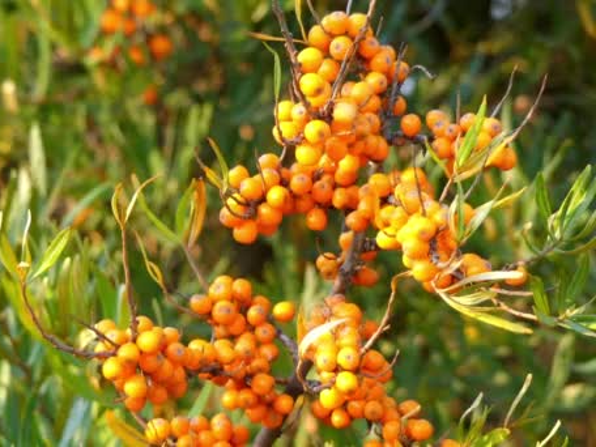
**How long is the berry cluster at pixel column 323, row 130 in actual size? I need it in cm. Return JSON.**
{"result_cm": 7.5}

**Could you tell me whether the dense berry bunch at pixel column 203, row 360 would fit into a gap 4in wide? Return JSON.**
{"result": true}

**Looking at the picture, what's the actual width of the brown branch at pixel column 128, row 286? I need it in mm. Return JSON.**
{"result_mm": 2}

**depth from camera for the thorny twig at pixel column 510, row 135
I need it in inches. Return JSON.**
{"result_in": 18.6}

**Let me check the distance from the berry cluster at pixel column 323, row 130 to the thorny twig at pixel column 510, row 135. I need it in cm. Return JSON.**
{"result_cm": 6.2}

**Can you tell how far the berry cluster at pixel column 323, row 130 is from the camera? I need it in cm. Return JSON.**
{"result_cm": 45.5}

